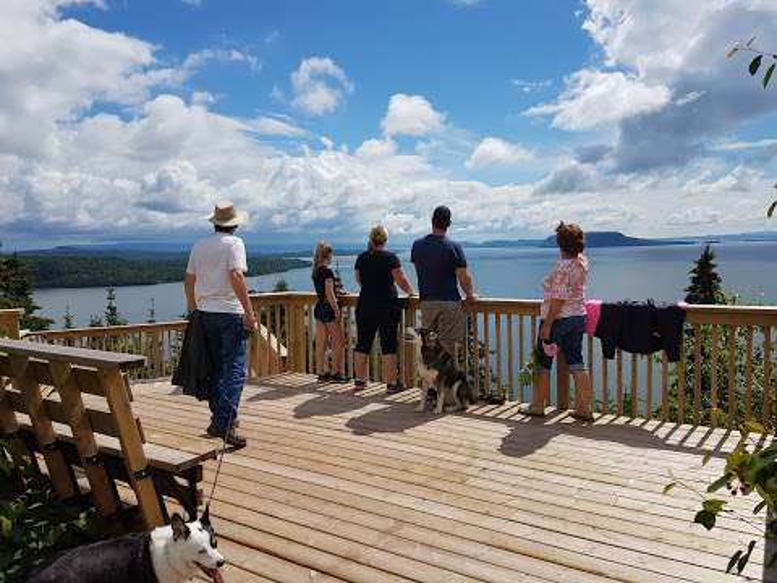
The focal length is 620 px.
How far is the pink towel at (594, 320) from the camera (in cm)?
518.0
